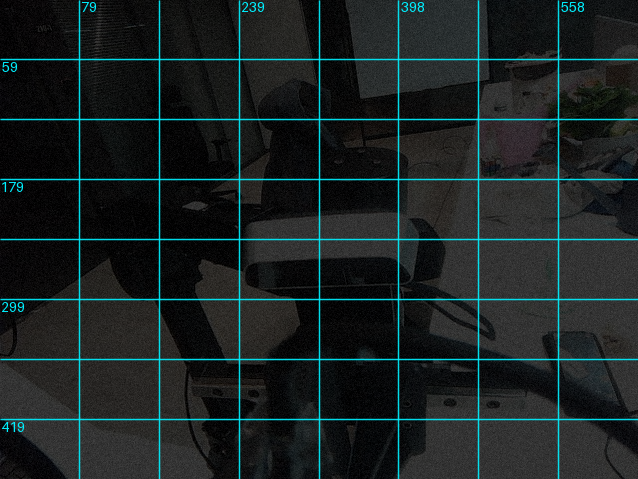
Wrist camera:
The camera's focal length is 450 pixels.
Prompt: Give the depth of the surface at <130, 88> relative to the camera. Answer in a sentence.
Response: The surface at <130, 88> sits about 160.1 inches away.

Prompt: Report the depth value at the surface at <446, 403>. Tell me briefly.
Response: Maybe 8.8 inches.

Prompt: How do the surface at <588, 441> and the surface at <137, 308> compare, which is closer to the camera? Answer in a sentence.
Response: The surface at <588, 441> sits closer.

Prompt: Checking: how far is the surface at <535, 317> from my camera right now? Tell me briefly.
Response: Maybe 34.7 inches.

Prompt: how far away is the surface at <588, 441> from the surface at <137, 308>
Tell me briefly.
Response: Just about 115.6 inches.

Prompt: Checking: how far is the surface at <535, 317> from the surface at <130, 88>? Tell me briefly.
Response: Around 162.2 inches.

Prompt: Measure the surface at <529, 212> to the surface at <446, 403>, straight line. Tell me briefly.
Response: roughly 45.3 inches

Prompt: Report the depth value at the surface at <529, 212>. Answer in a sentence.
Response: That's 49.1 inches.

